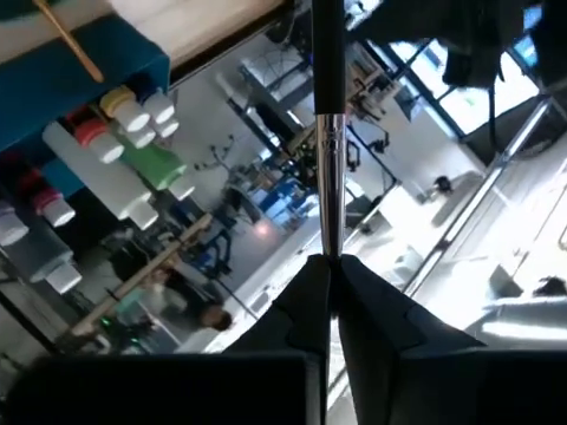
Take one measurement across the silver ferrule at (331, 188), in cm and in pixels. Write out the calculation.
True size ≈ 3.7 cm
Opposite edges: (331, 115), (331, 256)
Apparent size = 256 − 115 = 141 px
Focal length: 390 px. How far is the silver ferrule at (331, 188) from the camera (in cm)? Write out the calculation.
Depth = focal length × true size / apparent size = 390 × 3.7 / 141 = 10.2 cm
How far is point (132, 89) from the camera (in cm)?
39.9
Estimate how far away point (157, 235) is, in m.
3.035
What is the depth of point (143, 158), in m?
0.480
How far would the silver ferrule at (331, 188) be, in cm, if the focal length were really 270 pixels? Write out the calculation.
Depth = focal length × true size / apparent size = 270 × 3.7 / 141 = 7.1 cm
